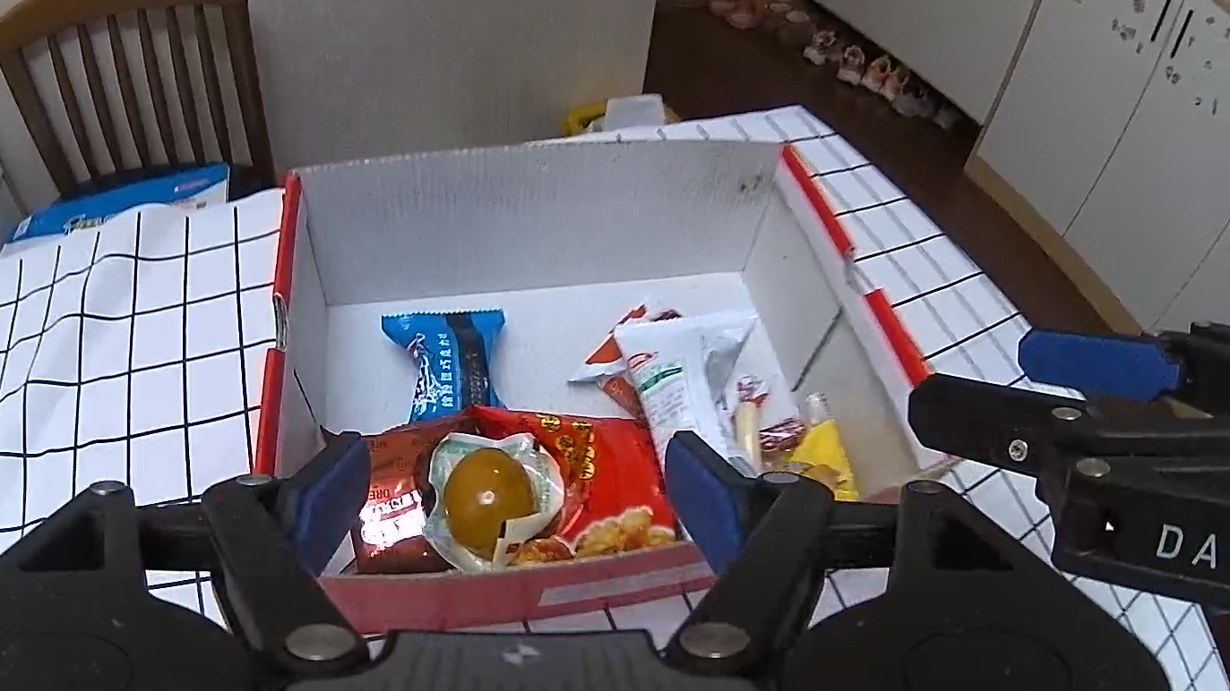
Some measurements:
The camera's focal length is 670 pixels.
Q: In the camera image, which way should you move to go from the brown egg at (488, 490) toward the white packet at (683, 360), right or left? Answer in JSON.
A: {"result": "right"}
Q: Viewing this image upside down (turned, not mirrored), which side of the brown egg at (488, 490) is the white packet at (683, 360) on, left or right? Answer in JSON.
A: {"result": "left"}
